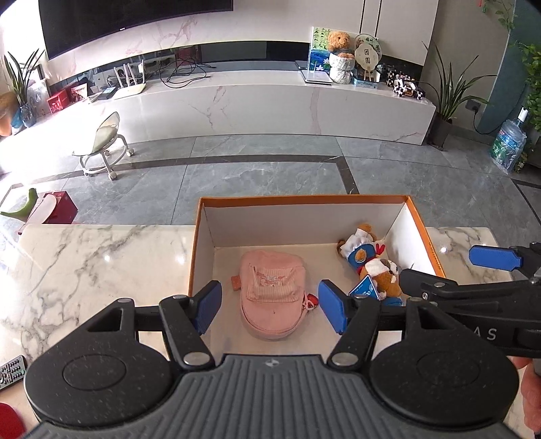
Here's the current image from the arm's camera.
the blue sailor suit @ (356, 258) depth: 32.7 cm
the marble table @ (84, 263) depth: 36.5 cm
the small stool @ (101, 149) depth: 99.8 cm
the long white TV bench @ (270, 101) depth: 119.0 cm
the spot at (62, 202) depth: 59.4 cm
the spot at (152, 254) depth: 38.8 cm
